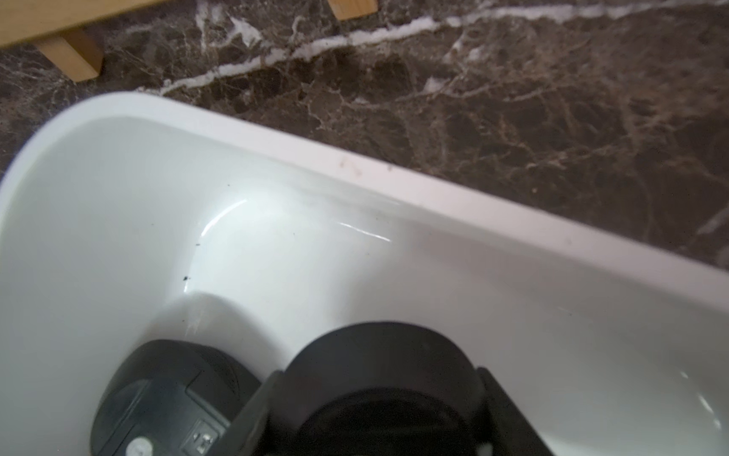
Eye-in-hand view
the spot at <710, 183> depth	9.5 cm
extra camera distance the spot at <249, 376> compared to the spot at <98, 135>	3.6 cm
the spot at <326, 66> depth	13.1 cm
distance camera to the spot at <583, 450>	10.5 cm
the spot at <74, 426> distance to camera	10.7 cm
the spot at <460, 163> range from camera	11.6 cm
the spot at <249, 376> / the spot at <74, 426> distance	5.9 cm
